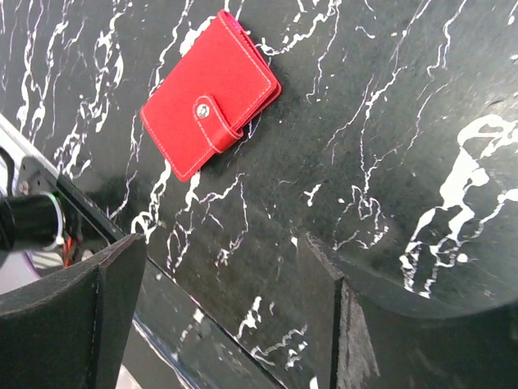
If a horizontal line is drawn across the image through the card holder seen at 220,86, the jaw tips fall below it.
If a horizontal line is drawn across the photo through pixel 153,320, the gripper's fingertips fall above it.
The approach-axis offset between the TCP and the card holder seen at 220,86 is 0.134 metres.
